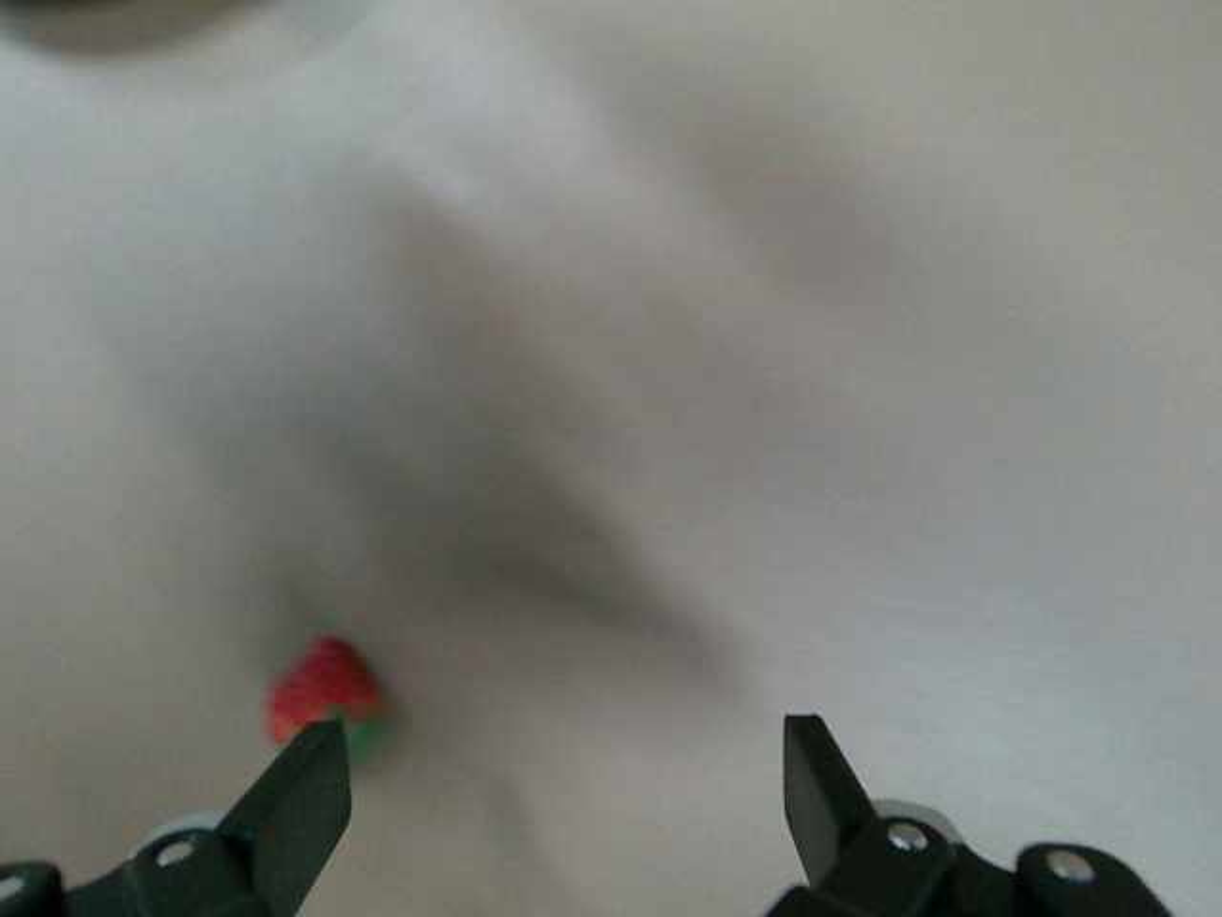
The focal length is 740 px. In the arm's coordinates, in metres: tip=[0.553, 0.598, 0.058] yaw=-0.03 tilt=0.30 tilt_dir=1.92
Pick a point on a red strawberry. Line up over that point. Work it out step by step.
Red strawberry: at (329, 686)
Going straight down, the gripper lands at: (598, 694)
Gap right in the picture: about -0.078 m
Gap up in the picture: about 0.004 m
Picture right, in the arm's axes = (cos(yaw), sin(yaw)) = (cos(-0.03), sin(-0.03)) = (1.000, -0.030)
Picture up, in the arm's axes = (-sin(yaw), cos(yaw)) = (0.030, 1.000)
Move = gap right * picture right + gap up * picture up = -0.078 * (1.000, -0.030) + 0.004 * (0.030, 1.000) = (-0.078, 0.006) m
New position = tip + move = (0.553, 0.598) + (-0.078, 0.006) = (0.475, 0.604) m
Length of the move = sqrt((-0.078)^2 + 0.006^2) = 0.078 m
Lined up before the move (within 0.02 m)? 0.078 >= 0.02, so no
